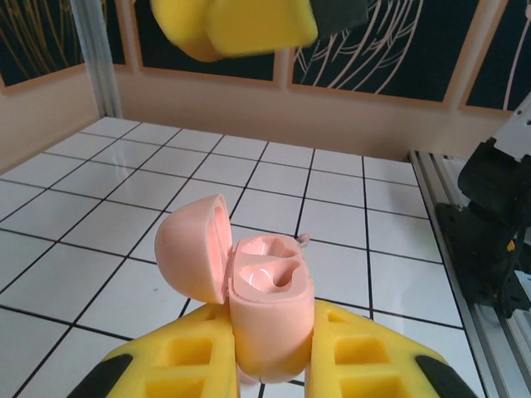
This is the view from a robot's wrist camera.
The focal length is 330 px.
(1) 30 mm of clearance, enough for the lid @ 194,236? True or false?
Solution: True
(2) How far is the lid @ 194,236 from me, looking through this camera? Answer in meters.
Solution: The distance between the lens and the lid @ 194,236 is 0.073 m.
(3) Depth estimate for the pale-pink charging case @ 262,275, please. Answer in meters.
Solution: Relative to the camera, the pale-pink charging case @ 262,275 sits at a depth of 0.080 m.
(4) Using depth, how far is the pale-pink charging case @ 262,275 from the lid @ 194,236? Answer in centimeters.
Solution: The estimated distance from the lid @ 194,236 to the pale-pink charging case @ 262,275 is 2.0 cm.
